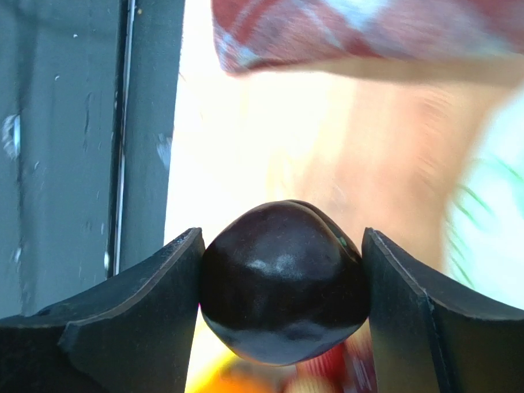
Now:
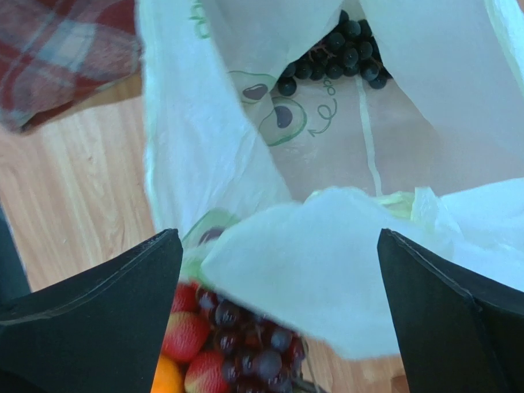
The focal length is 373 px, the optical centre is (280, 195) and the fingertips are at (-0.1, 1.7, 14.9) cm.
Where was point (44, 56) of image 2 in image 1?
out of view
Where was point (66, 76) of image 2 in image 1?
[338, 30]
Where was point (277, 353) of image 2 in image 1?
out of view
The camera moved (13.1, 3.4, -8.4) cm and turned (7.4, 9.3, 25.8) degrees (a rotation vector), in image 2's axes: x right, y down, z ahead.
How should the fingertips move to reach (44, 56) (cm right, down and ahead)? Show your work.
In image 1: out of view, so can't triangulate
Estimated depth: about 29.4 cm
Right of the camera: about -18.9 cm
Down from the camera: about -11.1 cm
Offset = (right, down, depth) - fingertips = (-18.9, -11.1, 29.4) - (-0.1, 1.7, 14.9) = (-18.8, -12.8, 14.5) cm
Between the fingers? no
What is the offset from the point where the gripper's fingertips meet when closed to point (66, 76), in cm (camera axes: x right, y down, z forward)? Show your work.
In image 1: (338, 30)
Lens distortion: small
Without the rotation = (338, 30) rotated by (-7.4, -9.3, -25.8) degrees = (214, 88)
Disparity in x = 214 - 66 = 148 px
Pixels from centre = 214 - 280 = -66 px
Depth = (focal length * move right - pixels from centre * move ahead) / disparity = (373 * 13.1 - (-66) * (-8.4)) / 148 = (4886.3 - 554.4) / 148 = 4331.9 / 148 = 29.3 cm
Right of the camera: about -17.1 cm
Down from the camera: about -9.4 cm
Offset = (right, down, depth) - fingertips = (-17.1, -9.4, 29.3) - (-0.1, 1.7, 14.9) = (-17.0, -11.1, 14.4) cm
Between the fingers? no
